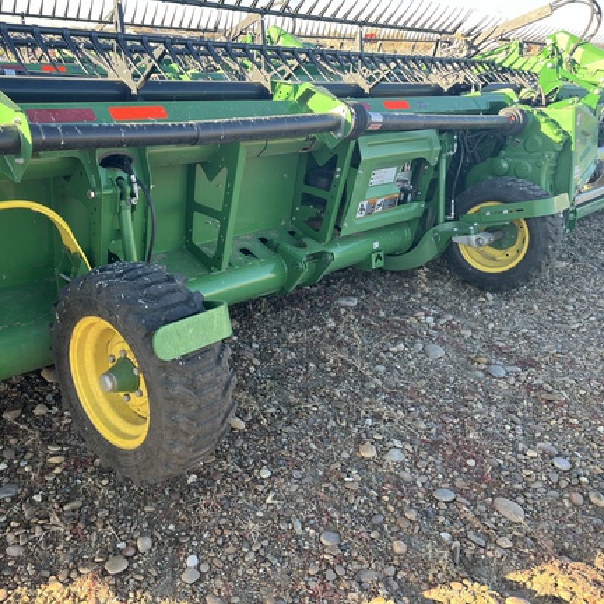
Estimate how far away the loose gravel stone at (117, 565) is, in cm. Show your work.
Opposite edges: (104, 565), (128, 565)
Actual size ≈ 9.1 cm
Apparent size = 128 - 104 = 24 px
Focal length ≈ 640 px
Depth = focal length · actual size / apparent size = 640 · 9.1 / 24 = 242.7 cm
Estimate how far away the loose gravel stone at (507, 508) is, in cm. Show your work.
Opposite edges: (493, 500), (524, 518)
Actual size ≈ 15.4 cm
Apparent size = √((524 - 493)² + (518 - 500)²) = 36 px
Depth = focal length · actual size / apparent size = 640 · 15.4 / 36 = 273.8 cm
